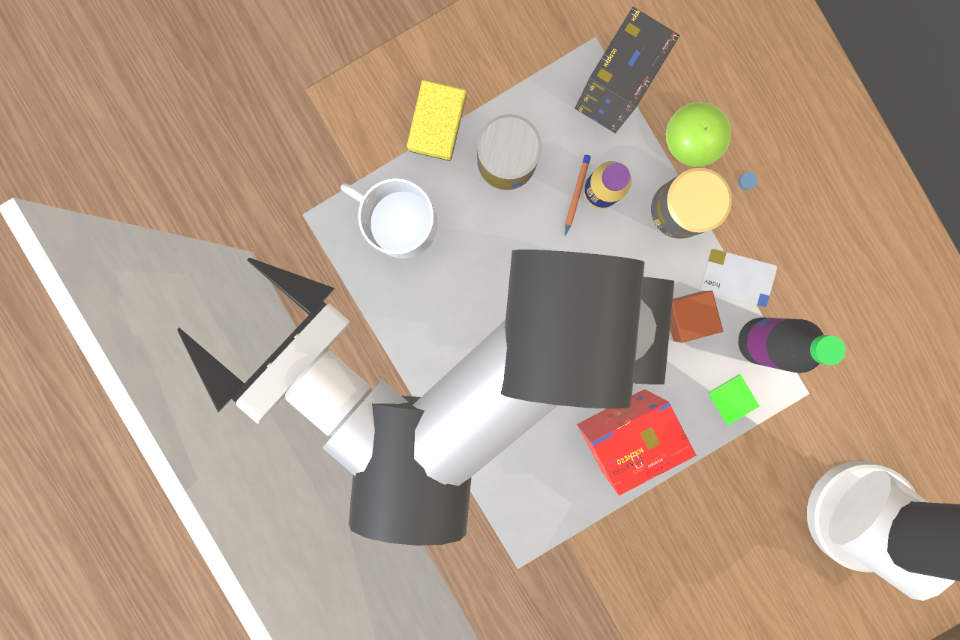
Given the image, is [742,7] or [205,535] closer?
[205,535]

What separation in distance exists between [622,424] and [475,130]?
0.41 m

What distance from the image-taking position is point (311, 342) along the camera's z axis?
0.80 metres

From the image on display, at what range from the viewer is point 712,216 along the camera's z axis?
1063 mm

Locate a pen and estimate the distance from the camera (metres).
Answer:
(577, 192), 1.164 metres

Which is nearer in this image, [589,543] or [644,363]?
[644,363]

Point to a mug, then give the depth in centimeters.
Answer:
(395, 217), 116.9 centimeters

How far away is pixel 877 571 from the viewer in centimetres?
105.7

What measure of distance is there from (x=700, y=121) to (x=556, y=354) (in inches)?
21.35

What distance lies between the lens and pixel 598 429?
1077mm

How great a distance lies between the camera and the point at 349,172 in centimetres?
208.4

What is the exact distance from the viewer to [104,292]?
3.661ft

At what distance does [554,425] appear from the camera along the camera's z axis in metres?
1.18

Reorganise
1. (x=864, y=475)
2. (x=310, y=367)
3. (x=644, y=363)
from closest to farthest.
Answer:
(x=310, y=367), (x=644, y=363), (x=864, y=475)

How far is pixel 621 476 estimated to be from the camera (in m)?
1.03

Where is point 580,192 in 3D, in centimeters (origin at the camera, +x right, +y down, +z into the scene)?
(12.5, -16.0, 116.5)

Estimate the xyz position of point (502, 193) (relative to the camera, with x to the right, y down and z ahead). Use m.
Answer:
(0.028, -0.159, 1.173)

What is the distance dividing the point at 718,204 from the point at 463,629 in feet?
4.20

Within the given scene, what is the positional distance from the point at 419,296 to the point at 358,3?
114.3cm
